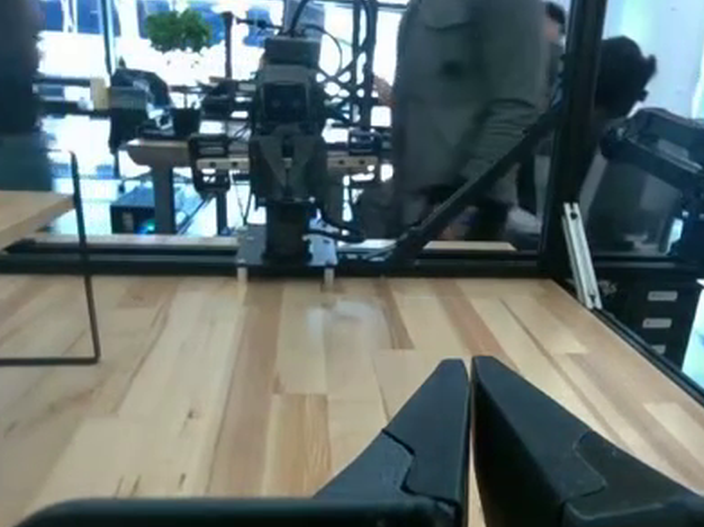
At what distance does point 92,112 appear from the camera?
3.915m

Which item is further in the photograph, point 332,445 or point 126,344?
point 126,344

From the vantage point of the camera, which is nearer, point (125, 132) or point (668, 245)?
point (668, 245)

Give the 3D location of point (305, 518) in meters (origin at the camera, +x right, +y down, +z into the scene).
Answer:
(-0.003, 0.015, 0.035)

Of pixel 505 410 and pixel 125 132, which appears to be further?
pixel 125 132

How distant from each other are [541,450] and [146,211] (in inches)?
111.11

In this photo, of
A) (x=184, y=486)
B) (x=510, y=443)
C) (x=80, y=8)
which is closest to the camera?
(x=510, y=443)

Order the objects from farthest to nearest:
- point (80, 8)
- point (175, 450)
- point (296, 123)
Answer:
point (80, 8) > point (296, 123) > point (175, 450)

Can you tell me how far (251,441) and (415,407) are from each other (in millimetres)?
363

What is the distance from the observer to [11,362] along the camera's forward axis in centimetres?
52.1

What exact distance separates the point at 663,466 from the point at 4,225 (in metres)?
0.469

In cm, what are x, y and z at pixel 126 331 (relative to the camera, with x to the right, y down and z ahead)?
(-21.6, 6.7, 58.8)

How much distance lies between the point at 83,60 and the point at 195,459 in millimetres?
4054

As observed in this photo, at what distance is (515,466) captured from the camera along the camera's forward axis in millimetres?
70

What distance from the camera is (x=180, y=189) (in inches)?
85.87

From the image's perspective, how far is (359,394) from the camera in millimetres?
482

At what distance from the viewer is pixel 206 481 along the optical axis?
37.6 cm

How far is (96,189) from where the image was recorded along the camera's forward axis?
393.8 centimetres

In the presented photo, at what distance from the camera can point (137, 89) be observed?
381.6 centimetres

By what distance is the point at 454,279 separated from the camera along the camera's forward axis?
0.781 m

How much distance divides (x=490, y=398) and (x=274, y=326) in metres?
0.541

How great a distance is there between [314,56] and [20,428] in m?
0.423

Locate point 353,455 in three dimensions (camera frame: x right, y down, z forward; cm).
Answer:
(0.2, 13.4, 40.3)
